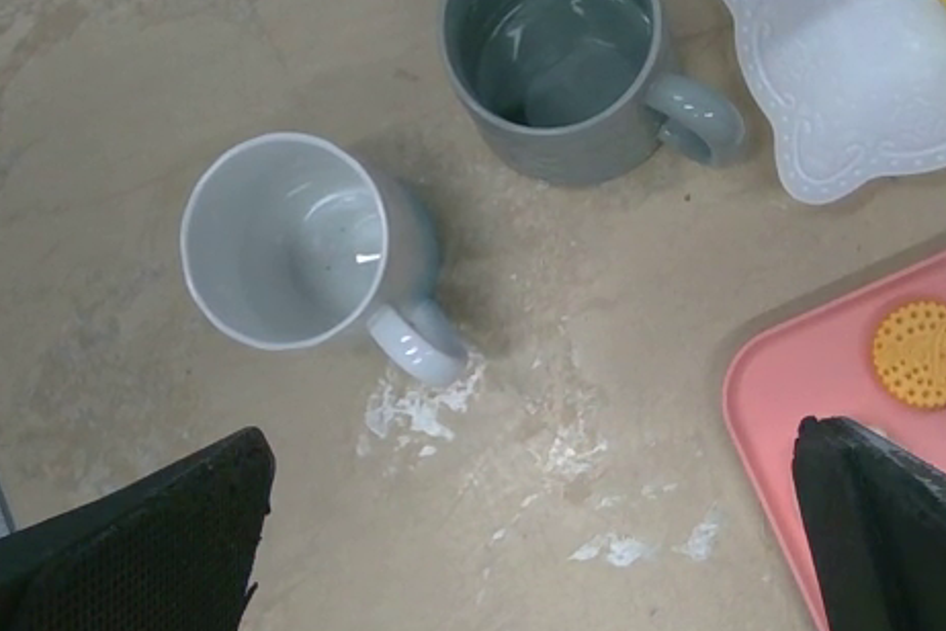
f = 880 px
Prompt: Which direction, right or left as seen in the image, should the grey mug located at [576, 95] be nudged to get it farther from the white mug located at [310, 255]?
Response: Right

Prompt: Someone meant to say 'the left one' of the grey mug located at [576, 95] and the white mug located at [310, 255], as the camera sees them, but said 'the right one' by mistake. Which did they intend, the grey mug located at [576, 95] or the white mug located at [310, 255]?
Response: The white mug

